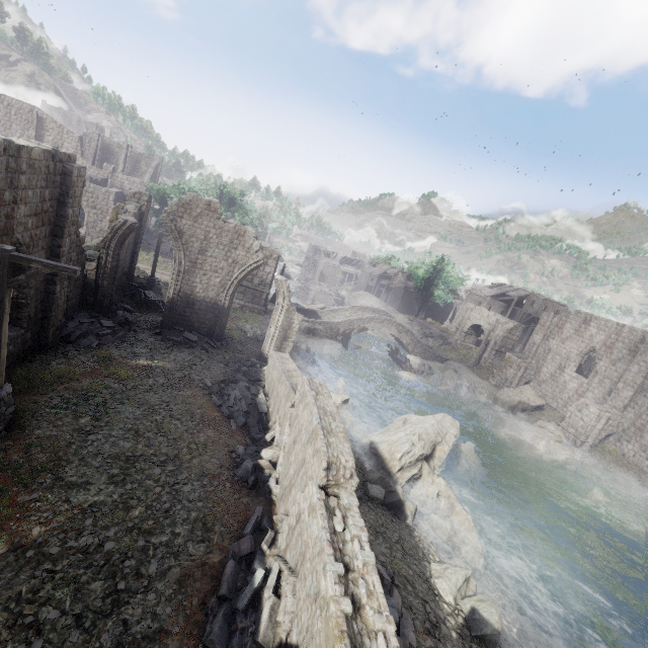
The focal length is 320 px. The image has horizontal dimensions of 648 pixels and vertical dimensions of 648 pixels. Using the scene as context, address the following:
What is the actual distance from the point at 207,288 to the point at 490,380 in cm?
3275

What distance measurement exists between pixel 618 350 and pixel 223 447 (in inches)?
1335

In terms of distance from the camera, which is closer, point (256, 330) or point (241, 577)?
point (241, 577)

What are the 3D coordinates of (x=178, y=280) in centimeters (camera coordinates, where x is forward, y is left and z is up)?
(1734, 778, 230)

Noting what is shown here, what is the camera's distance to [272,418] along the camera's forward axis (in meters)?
12.8

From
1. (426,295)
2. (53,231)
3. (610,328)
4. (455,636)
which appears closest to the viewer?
(455,636)

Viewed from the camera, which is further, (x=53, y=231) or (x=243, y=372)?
(x=243, y=372)

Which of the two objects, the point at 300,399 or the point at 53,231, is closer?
the point at 300,399

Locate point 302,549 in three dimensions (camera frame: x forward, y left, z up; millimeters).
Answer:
(5875, 395, -4085)

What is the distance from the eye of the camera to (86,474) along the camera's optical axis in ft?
25.9

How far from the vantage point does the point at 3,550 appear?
19.2 feet

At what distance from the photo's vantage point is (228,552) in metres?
7.11

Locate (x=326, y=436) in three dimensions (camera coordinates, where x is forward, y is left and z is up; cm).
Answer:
(786, -6, -274)

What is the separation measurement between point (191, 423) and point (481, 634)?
10.1 m

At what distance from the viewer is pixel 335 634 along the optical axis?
401 cm

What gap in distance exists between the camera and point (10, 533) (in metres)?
6.18

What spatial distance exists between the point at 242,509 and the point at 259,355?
41.9 ft

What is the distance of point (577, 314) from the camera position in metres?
32.2

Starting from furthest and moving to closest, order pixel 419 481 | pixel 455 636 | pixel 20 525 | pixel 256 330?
pixel 256 330, pixel 419 481, pixel 455 636, pixel 20 525

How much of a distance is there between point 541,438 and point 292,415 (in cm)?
2428

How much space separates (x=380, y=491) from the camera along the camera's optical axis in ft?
40.2

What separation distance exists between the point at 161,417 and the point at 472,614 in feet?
35.7

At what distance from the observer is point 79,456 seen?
834 centimetres
